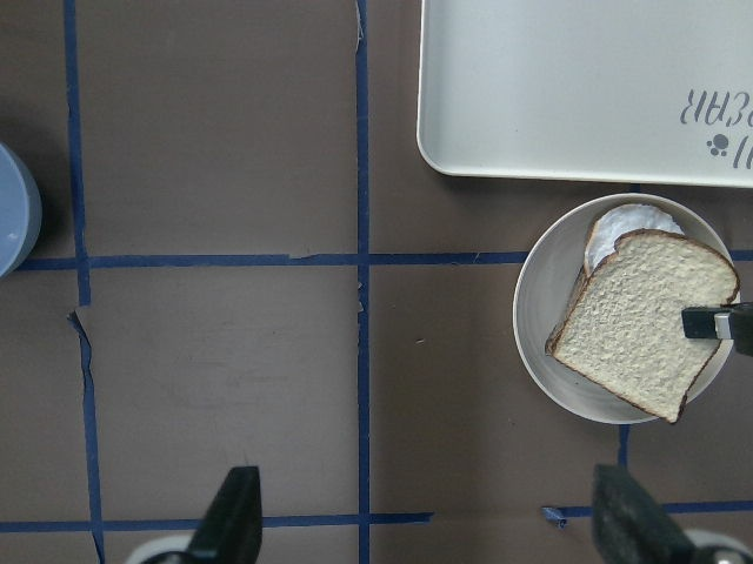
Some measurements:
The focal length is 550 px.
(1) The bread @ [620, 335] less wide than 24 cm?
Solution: Yes
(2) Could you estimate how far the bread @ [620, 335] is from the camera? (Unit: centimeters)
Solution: About 45 cm
